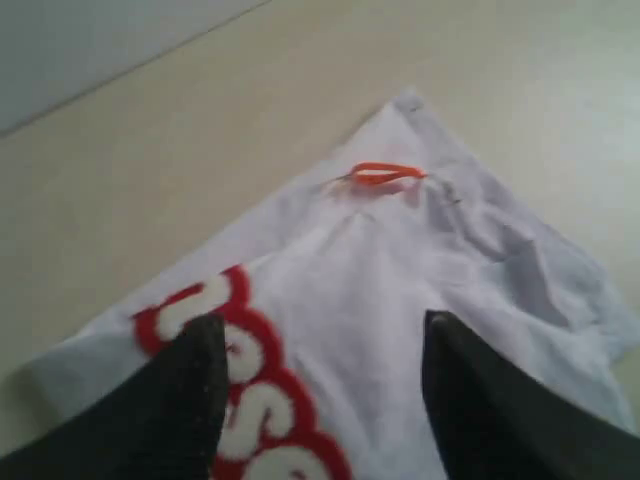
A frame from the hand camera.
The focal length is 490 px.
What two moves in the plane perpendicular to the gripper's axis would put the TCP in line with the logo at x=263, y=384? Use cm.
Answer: Move 3.4 cm to the left and 12.4 cm down.
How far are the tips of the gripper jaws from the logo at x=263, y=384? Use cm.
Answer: Estimated at 19.0 cm.
